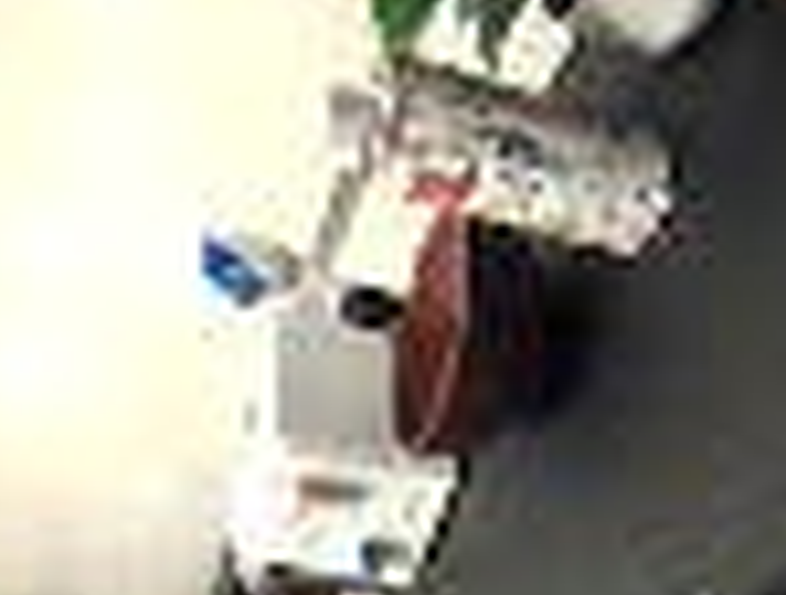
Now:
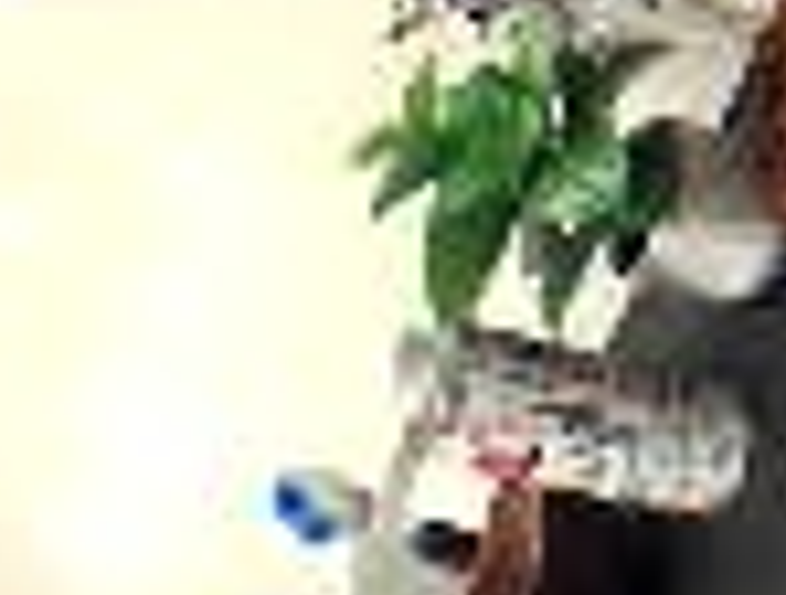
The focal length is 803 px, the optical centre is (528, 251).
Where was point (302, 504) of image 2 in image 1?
[232, 263]
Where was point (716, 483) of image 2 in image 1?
[639, 218]
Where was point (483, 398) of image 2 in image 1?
[425, 121]
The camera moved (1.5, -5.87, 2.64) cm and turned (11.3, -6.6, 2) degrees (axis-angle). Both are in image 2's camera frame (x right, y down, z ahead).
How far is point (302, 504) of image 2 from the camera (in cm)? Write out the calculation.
Same point in image 1: (232, 263)
Lens distortion: too large to triangulate
Depth ≈ 62.9 cm
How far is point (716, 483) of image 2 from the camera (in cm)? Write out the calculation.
Same point in image 1: (639, 218)
Lens distortion: too large to triangulate
Depth ≈ 43.3 cm
